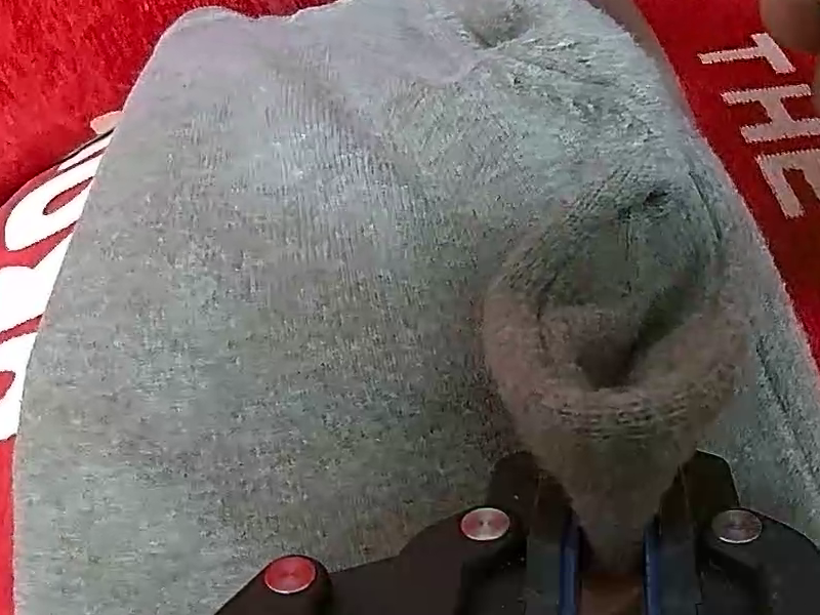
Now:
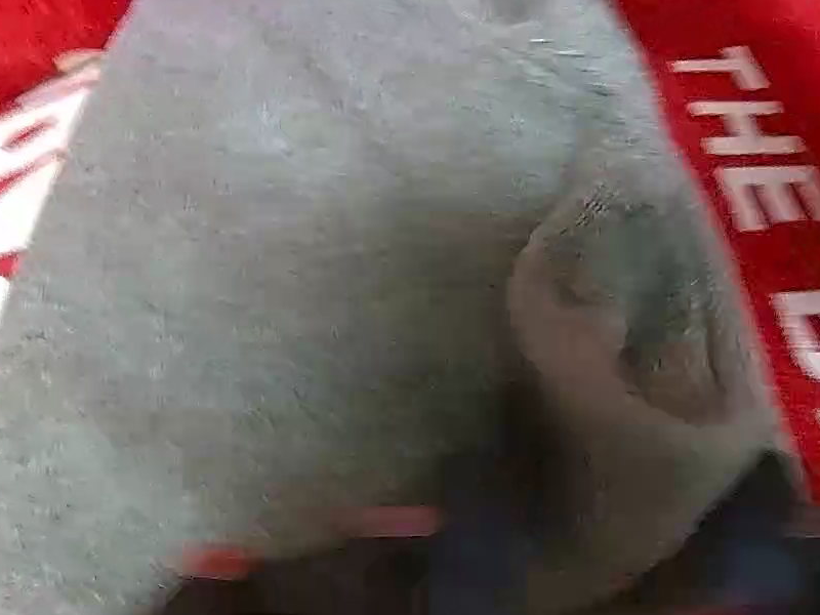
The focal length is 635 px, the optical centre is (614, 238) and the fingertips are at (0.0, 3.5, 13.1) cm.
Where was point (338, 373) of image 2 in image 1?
[370, 398]
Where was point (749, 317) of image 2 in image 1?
[790, 307]
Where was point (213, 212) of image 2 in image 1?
[234, 247]
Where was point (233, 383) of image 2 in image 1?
[264, 416]
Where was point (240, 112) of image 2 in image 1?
[255, 146]
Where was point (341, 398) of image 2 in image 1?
[374, 423]
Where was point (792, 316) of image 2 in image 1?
out of view
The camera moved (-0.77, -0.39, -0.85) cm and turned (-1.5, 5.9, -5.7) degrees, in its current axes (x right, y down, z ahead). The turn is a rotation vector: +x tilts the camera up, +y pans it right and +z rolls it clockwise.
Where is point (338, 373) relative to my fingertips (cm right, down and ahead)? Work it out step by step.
Match in image 1: (370, 398)
Lens distortion: large, but it mostly cancels out here
Corrected for the turn = (370, 398) rotated by (1.5, -5.9, 5.7) degrees = (279, 358)
Shift in x = 279 - 338 = -59 px
Pixels from centre = 279 - 614 = -335 px
Depth = (focal length * move right - pixels from centre * move ahead) / shift = (635 * (-0.77) - (-335) * (-0.85)) / (-59) = (-488.95 - 284.75) / (-59) = -773.7 / (-59) = 13.1 cm
Right of the camera ~ -6.2 cm
Down from the camera ~ 3.0 cm
From the fingertips = (right, down, depth) - fingertips = (-6.2, 3.0, 13.1) - (0.0, 3.5, 13.1) = (-6.2, -0.5, 0.0) cm
Is that point where the fingertips would close? no
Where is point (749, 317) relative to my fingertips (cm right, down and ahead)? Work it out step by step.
Match in image 1: (790, 307)
Lens distortion: too large to triangulate
Depth ~ 16.7 cm
Right of the camera = (x - centre x) * depth / focal length = (749 - 614) * 16.7 / 635 = 3.6 cm
Down from the camera = (y - centre y) * depth / focal length = (317 - 238) * 16.7 / 635 = 2.1 cm
From the fingertips = (right, down, depth) - fingertips = (3.6, 2.1, 16.7) - (0.0, 3.5, 13.1) = (3.6, -1.4, 3.6) cm
Is that point where the fingertips would close? no
